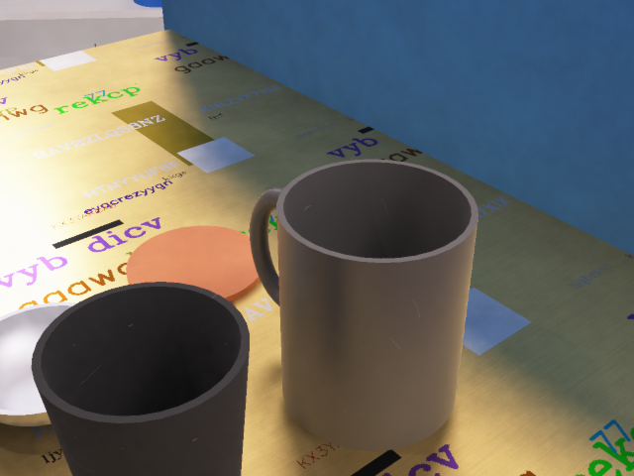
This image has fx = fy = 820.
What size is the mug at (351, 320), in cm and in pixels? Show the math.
Actual span ≈ 13.6 cm
Opposite edges: (336, 444), (371, 159)
Apparent span = √((371 - 336)² + (444 - 159)²) = 287 px
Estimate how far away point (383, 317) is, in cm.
34.0
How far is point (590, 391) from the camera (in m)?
0.416
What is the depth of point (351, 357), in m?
0.354
